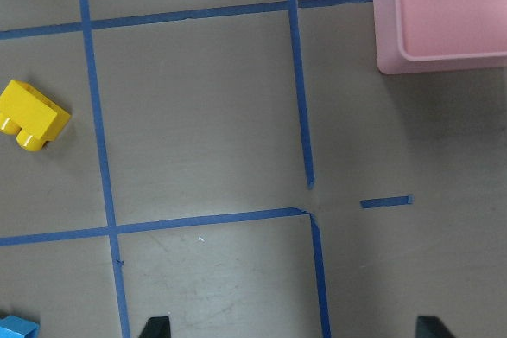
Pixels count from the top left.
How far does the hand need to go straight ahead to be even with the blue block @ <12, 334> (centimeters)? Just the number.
27
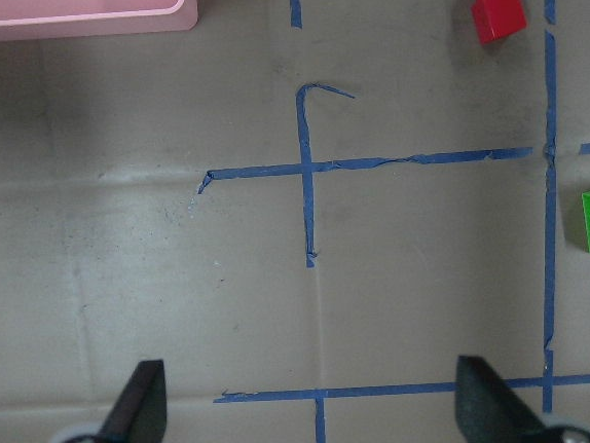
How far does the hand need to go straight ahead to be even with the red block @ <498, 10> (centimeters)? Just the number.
28
